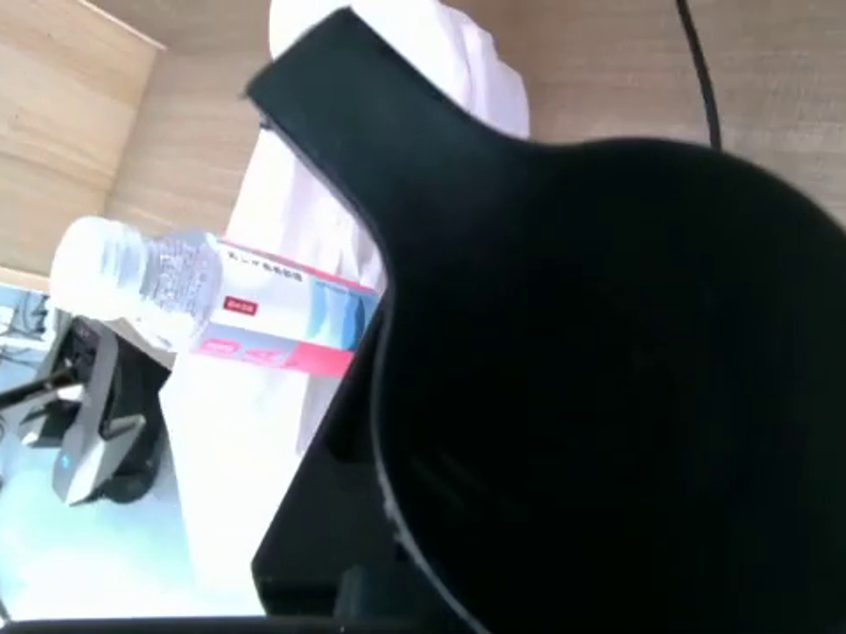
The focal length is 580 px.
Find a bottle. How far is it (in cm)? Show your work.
Pixel: (217, 300)
Edge pixels: (191, 351), (228, 243)
Size in the image = √((228 - 191)² + (351 - 243)²) = 114 px
Actual size ≈ 5.1 cm
Depth = focal length × actual size / size in the image = 580 × 5.1 / 114 = 25.9 cm
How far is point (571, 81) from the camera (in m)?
0.356
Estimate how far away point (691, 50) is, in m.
0.307
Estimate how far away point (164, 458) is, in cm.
172.7
